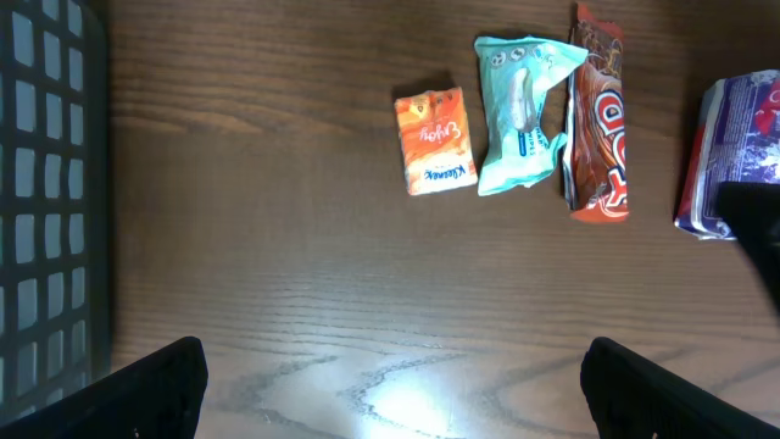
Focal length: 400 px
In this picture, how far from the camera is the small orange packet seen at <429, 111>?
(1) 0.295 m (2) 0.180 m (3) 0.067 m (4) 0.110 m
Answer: 1
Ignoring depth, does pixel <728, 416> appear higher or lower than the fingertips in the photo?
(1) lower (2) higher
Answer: 1
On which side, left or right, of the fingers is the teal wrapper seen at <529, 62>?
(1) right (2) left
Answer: 1
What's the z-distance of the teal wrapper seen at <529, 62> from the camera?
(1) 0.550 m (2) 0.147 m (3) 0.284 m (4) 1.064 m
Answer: 3
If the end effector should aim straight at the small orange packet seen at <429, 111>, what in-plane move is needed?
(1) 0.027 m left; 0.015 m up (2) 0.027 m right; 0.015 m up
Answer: 2
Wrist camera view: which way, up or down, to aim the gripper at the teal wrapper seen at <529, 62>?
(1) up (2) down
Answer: 1
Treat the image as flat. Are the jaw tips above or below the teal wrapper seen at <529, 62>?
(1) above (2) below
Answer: 2
